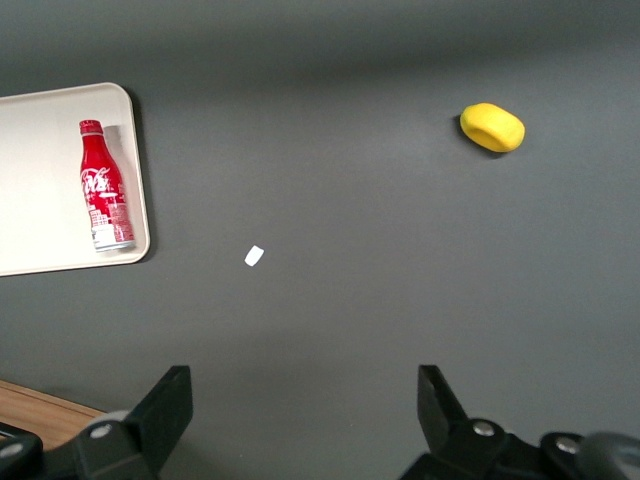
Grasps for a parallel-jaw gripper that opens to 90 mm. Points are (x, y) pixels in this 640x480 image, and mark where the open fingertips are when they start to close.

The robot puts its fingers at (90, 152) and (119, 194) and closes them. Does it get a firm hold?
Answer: No

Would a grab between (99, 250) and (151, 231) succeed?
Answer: No

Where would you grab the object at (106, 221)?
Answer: [[79, 184], [131, 166]]

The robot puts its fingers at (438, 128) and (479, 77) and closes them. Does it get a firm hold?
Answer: No

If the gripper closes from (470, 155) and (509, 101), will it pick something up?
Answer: Yes

